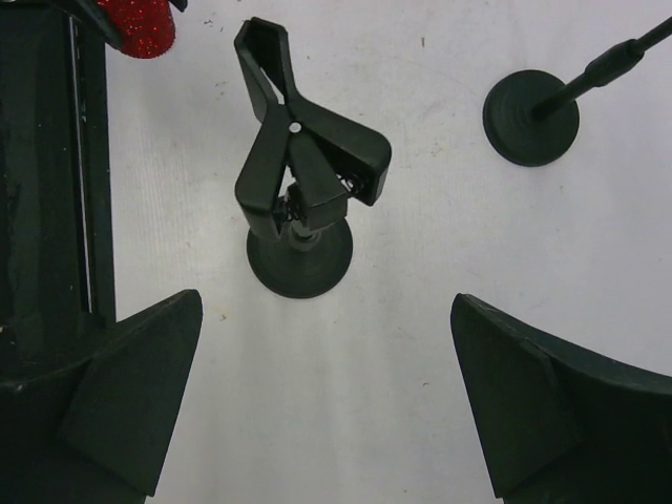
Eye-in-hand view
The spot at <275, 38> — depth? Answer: 140 millimeters
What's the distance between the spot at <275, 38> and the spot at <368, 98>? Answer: 334 millimeters
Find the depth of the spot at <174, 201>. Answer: 428 millimeters
